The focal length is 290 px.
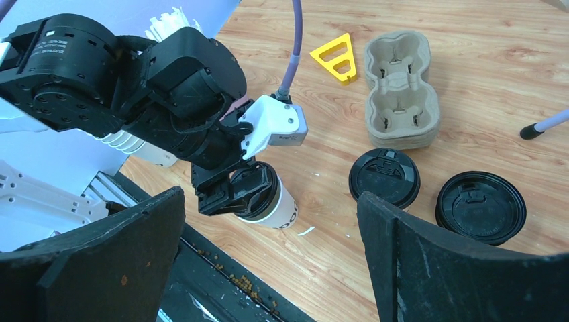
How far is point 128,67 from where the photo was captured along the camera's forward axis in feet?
0.802

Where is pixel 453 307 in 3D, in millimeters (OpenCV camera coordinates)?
(39, 34, 65)

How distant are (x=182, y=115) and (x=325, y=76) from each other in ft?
1.478

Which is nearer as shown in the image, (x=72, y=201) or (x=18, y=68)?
(x=18, y=68)

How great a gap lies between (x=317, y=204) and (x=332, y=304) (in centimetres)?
16.2

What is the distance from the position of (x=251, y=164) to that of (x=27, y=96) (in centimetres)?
19.7

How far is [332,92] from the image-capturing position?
608 millimetres

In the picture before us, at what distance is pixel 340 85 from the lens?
60.8cm

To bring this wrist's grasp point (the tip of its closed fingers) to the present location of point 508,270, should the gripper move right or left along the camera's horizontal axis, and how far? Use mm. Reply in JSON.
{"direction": "right", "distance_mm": 44}

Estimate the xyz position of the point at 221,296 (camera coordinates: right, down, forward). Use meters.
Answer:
(-0.107, 0.245, 0.511)

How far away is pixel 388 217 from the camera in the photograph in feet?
0.341

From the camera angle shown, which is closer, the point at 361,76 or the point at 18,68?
the point at 18,68

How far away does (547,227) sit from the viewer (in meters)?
0.376

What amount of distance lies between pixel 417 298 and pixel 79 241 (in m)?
0.097

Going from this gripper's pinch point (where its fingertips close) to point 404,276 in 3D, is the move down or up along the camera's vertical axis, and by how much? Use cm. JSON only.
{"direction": "down", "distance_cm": 1.9}

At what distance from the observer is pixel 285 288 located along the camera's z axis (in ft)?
1.555

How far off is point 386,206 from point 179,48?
0.186 metres

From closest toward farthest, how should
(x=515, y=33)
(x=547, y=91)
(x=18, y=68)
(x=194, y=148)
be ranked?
(x=18, y=68)
(x=194, y=148)
(x=547, y=91)
(x=515, y=33)

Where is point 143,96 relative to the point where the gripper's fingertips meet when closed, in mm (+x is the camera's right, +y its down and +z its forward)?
(-103, -68, 77)

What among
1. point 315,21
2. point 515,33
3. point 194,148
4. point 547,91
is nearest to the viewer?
point 194,148

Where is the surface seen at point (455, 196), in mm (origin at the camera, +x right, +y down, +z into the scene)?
(229, 49, 375)

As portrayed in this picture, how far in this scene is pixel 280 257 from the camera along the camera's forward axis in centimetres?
49.9

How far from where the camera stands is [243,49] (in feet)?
2.579

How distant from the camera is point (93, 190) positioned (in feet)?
2.550

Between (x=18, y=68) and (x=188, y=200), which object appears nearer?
(x=18, y=68)

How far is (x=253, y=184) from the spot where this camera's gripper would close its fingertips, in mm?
178

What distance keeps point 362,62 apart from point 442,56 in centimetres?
15.0
